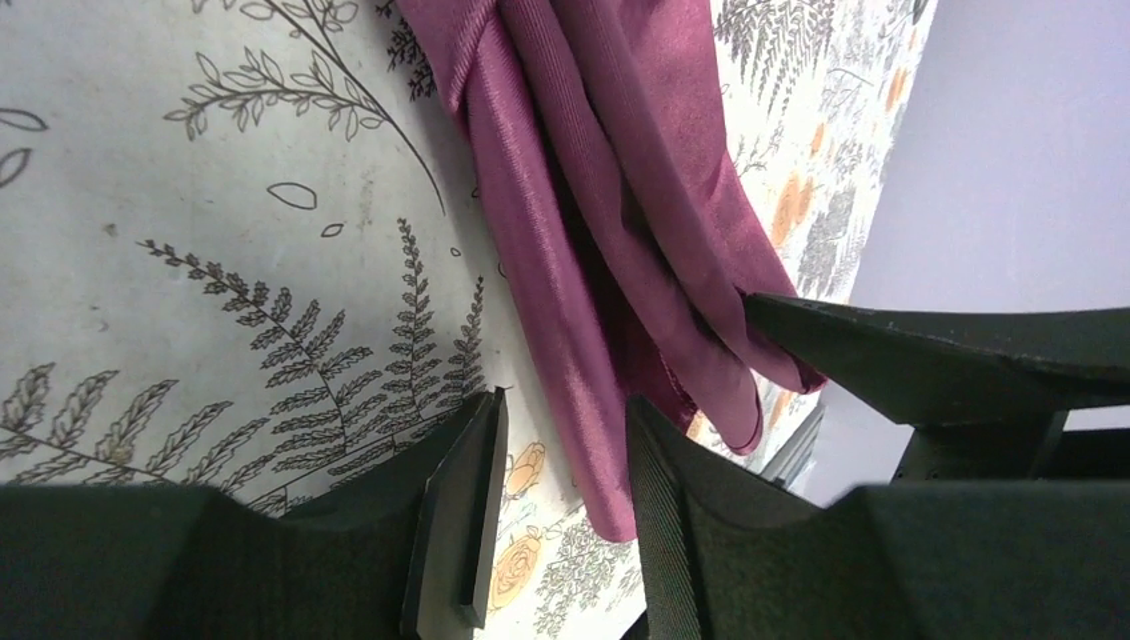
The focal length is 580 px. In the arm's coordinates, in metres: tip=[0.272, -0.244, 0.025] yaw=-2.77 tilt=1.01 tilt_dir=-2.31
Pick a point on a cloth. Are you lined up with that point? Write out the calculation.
Cloth: pixel (578, 79)
Spot straight below the gripper: (556, 397)
Gap right in the image ≈ 0.006 m
Gap up in the image ≈ 0.076 m
Image right, in the arm's axes = (cos(yaw), sin(yaw)) = (cos(-2.77), sin(-2.77)) = (-0.932, -0.363)
Image up, in the arm's axes = (-sin(yaw), cos(yaw)) = (0.363, -0.932)
Move = gap right · image right + gap up · image up = 0.006 · (-0.932, -0.363) + 0.076 · (0.363, -0.932) = (0.022, -0.073) m
Goal = tip + move = (0.272, -0.244) + (0.022, -0.073) = (0.294, -0.317) m
Length of the move = √(0.022² + (-0.073)²) = 0.076 m
Lined up (within 0.02 m)? 0.076 ≥ 0.02, so no
